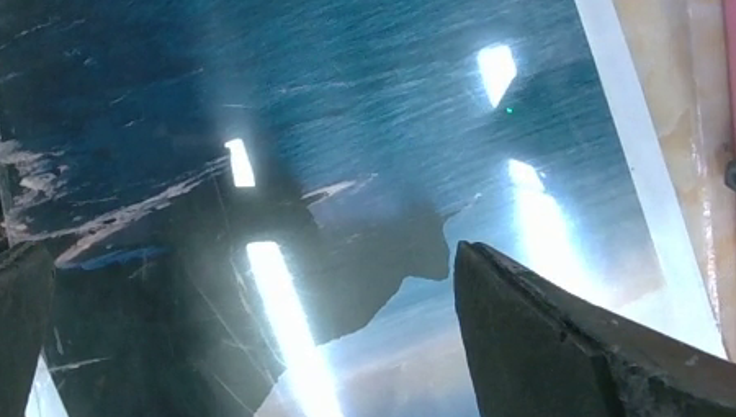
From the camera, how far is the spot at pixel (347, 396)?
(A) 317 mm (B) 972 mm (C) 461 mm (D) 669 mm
A

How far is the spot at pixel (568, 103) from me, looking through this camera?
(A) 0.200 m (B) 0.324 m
B

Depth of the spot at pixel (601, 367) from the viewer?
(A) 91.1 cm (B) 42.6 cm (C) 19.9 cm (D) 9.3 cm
D

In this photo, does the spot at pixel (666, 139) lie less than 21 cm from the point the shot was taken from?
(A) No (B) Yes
A

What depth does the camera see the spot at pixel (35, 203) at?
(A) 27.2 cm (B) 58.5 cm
A

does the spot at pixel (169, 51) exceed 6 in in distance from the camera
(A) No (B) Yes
B

